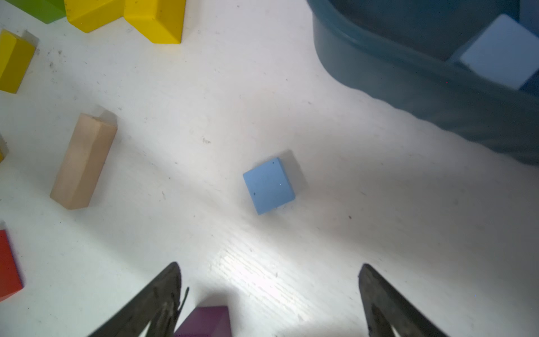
To align with the gripper, the dark teal rounded plastic tub at pixel x=474, y=108 must be shifted in the image frame to the left.
The dark teal rounded plastic tub at pixel x=474, y=108, compared to the magenta block at pixel x=206, y=322, appears on the right side in the image.
direction to move the dark teal rounded plastic tub at pixel x=474, y=108 to reach the blue cube at pixel x=266, y=179, left or right: left
the magenta block at pixel x=206, y=322 is the destination; in depth from the camera, the dark teal rounded plastic tub at pixel x=474, y=108 goes farther
The answer for where the blue cube at pixel x=266, y=179 is vertically in the image relative to the dark teal rounded plastic tub at pixel x=474, y=108 is down.
Considering only the image's vertical axis, the way the dark teal rounded plastic tub at pixel x=474, y=108 lies from the magenta block at pixel x=206, y=322 is up.
